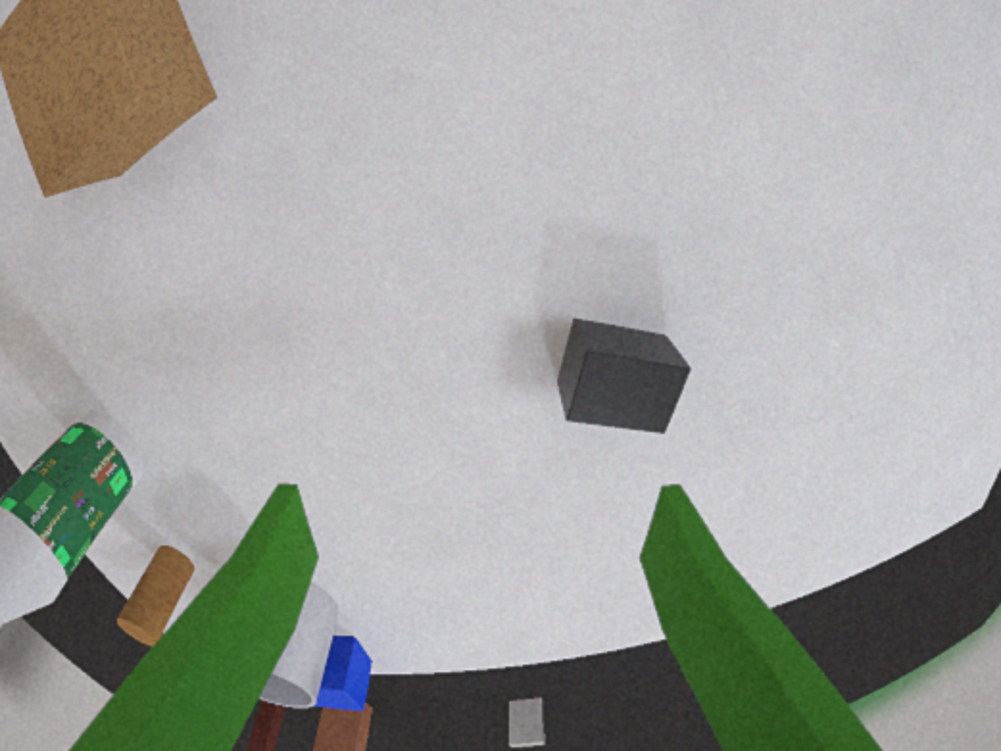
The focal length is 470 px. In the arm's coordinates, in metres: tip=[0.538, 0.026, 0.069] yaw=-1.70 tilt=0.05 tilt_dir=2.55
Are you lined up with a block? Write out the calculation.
Block: pixel (621, 377)
Where the gripper would land: (486, 313)
Gap right in the image ≈ 0.053 m
Gap up in the image ≈ -0.012 m
Image right, in the arm's axes = (cos(yaw), sin(yaw)) = (cos(-1.70), sin(-1.70)) = (-0.129, -0.992)
Image up, in the arm's axes = (-sin(yaw), cos(yaw)) = (0.992, -0.129)
Move = gap right * image right + gap up * image up = 0.053 * (-0.129, -0.992) + (-0.012) * (0.992, -0.129) = (-0.019, -0.051) m
New position = tip + move = (0.538, 0.026) + (-0.019, -0.051) = (0.519, -0.025) m
Length of the move = sqrt((-0.019)^2 + (-0.051)^2) = 0.054 m
Lined up (within 0.02 m)? 0.054 >= 0.02, so no
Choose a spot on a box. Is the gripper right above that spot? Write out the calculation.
Box: pixel (102, 62)
Where the gripper would land: (486, 313)
Gap right in the image ≈ -0.131 m
Gap up in the image ≈ 0.123 m
Image right, in the arm's axes = (cos(yaw), sin(yaw)) = (cos(-1.70), sin(-1.70)) = (-0.129, -0.992)
Image up, in the arm's axes = (-sin(yaw), cos(yaw)) = (0.992, -0.129)
Move = gap right * image right + gap up * image up = -0.131 * (-0.129, -0.992) + 0.123 * (0.992, -0.129) = (0.139, 0.114) m
New position = tip + move = (0.538, 0.026) + (0.139, 0.114) = (0.677, 0.140) m
Length of the move = sqrt(0.139^2 + 0.114^2) = 0.180 m
Lined up (within 0.02 m)? 0.180 >= 0.02, so no
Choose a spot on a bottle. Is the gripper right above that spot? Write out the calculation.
Bottle: pixel (47, 523)
Where the gripper would land: (486, 313)
Gap right in the image ≈ -0.233 m
Gap up in the image ≈ -0.074 m
Image right, in the arm's axes = (cos(yaw), sin(yaw)) = (cos(-1.70), sin(-1.70)) = (-0.129, -0.992)
Image up, in the arm's axes = (-sin(yaw), cos(yaw)) = (0.992, -0.129)
Move = gap right * image right + gap up * image up = -0.233 * (-0.129, -0.992) + (-0.074) * (0.992, -0.129) = (-0.043, 0.241) m
New position = tip + move = (0.538, 0.026) + (-0.043, 0.241) = (0.495, 0.267) m
Length of the move = sqrt((-0.043)^2 + 0.241^2) = 0.245 m
Lined up (within 0.02 m)? 0.245 >= 0.02, so no
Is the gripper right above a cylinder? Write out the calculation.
Cylinder: pixel (156, 596)
Where the gripper would land: (486, 313)
Gap right in the image ≈ -0.241 m
Gap up in the image ≈ -0.194 m
Image right, in the arm's axes = (cos(yaw), sin(yaw)) = (cos(-1.70), sin(-1.70)) = (-0.129, -0.992)
Image up, in the arm's axes = (-sin(yaw), cos(yaw)) = (0.992, -0.129)
Move = gap right * image right + gap up * image up = -0.241 * (-0.129, -0.992) + (-0.194) * (0.992, -0.129) = (-0.161, 0.264) m
New position = tip + move = (0.538, 0.026) + (-0.161, 0.264) = (0.377, 0.290) m
Length of the move = sqrt((-0.161)^2 + 0.264^2) = 0.309 m
Lined up (within 0.02 m)? 0.309 >= 0.02, so no
